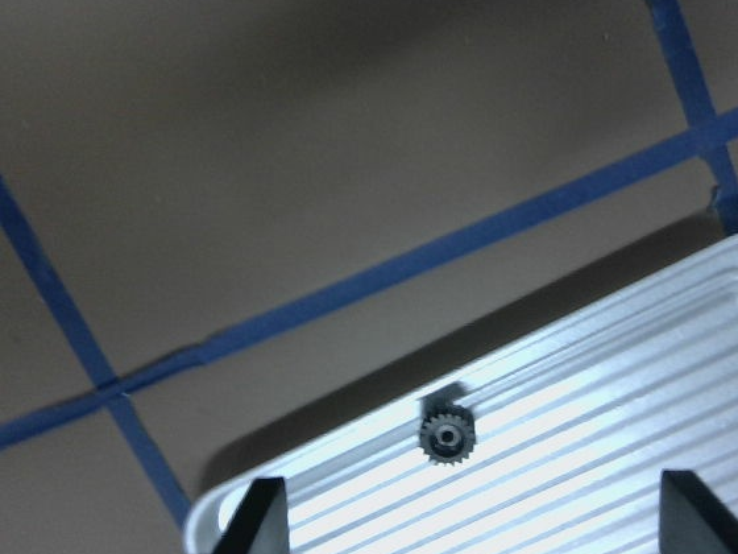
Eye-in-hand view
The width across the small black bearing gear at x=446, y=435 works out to 20 millimeters.
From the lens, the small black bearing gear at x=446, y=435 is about 225 millimeters away.
